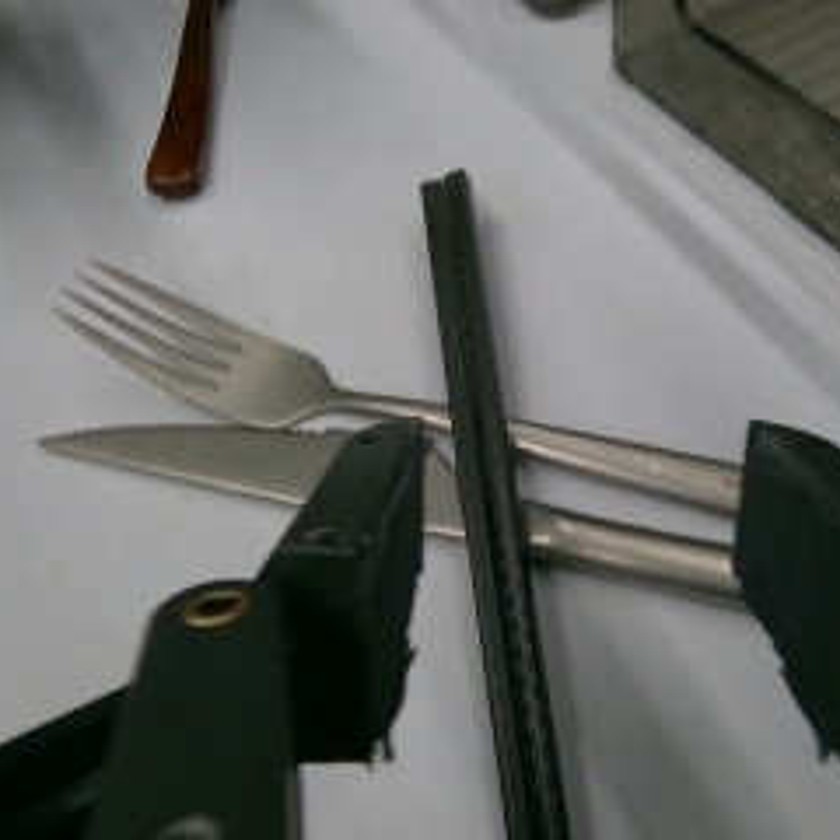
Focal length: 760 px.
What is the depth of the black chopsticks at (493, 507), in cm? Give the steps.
True size ≈ 1.1 cm
Endpoints: (465, 511), (520, 504)
Apparent size = √((520 - 465)² + (511 - 504)²) = 55 px
Distance from the camera = focal length · true size / apparent size = 760 · 1.1 / 55 = 15.2 cm
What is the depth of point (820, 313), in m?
0.18
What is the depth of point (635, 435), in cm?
16.9
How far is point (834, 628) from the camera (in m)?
0.07
